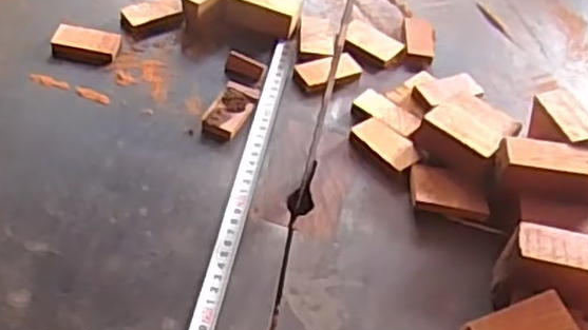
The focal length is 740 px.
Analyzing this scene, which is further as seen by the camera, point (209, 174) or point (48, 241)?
point (209, 174)

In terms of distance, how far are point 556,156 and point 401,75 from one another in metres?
0.169

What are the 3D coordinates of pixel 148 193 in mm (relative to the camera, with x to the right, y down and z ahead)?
(-106, 21, 530)

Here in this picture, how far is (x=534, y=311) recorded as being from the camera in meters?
0.459

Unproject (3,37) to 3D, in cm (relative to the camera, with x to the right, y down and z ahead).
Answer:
(-25.2, -11.1, 62.3)

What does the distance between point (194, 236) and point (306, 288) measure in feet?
0.277

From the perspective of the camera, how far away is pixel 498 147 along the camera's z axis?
1.826ft

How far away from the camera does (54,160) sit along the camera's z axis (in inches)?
21.09

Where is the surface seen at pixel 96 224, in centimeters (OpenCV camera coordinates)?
(-13.7, 4.1, 50.2)

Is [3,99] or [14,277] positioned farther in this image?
[3,99]

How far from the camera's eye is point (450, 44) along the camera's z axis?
0.728 metres

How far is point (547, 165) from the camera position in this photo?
536mm

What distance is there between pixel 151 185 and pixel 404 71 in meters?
0.261

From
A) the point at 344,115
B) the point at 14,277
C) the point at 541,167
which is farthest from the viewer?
the point at 344,115

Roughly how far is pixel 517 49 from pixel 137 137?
374 millimetres

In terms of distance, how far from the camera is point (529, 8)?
30.33 inches

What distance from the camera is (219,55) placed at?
658 mm

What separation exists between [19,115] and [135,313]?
0.202m

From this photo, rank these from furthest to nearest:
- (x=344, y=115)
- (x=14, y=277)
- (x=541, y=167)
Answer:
(x=344, y=115) → (x=541, y=167) → (x=14, y=277)

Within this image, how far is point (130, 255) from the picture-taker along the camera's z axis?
48.9cm

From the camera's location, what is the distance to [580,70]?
0.708 metres

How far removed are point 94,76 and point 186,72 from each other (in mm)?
77

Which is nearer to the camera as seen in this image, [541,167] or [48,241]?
[48,241]
